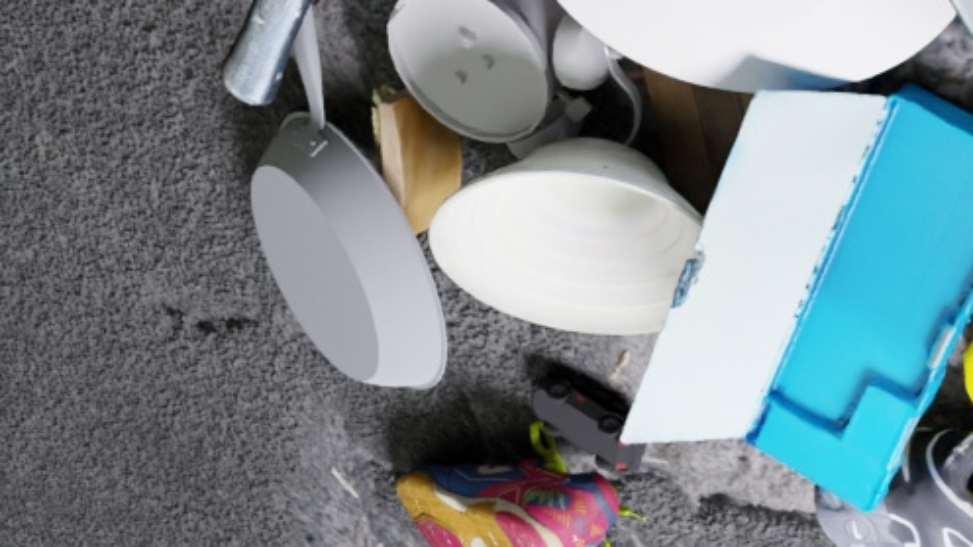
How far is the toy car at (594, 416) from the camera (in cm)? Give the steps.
Opposite edges: (536, 381), (640, 464)
Physical span ~ 9.1 cm
Span in the image = sqrt((640 - 536)**2 + (464 - 381)**2) = 133 px
Focal length ~ 1800 px
Depth = focal length * physical span / span in the image = 1800 * 9.1 / 133 = 123.2 cm
